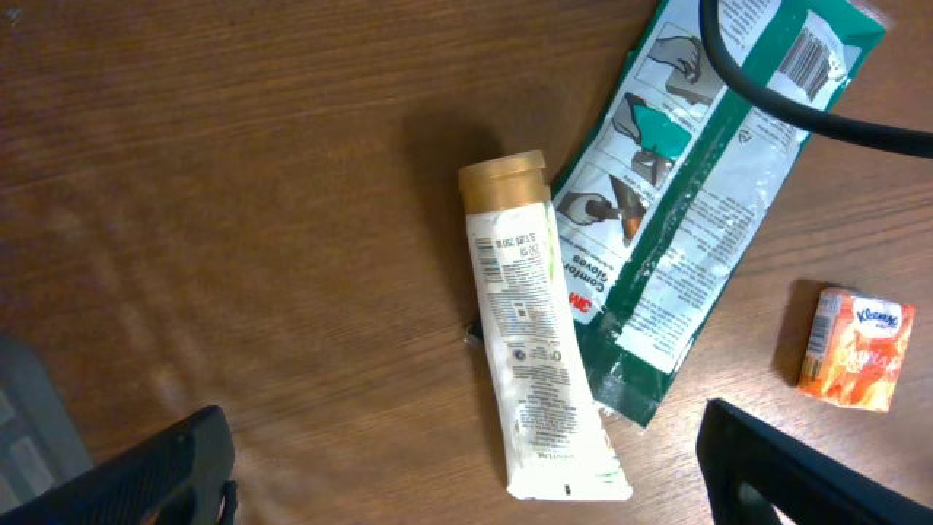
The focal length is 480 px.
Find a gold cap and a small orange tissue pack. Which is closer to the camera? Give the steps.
Gold cap: pixel (505, 183), depth ≈ 24.0 cm
Small orange tissue pack: pixel (856, 347), depth ≈ 31.2 cm
Compare the depths: 24.0 < 31.2
Closer: gold cap
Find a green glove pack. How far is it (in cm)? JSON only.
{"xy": [700, 190], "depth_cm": 29.6}
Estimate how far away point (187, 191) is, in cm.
26.1
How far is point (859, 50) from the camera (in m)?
0.303
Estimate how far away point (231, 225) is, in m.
0.267
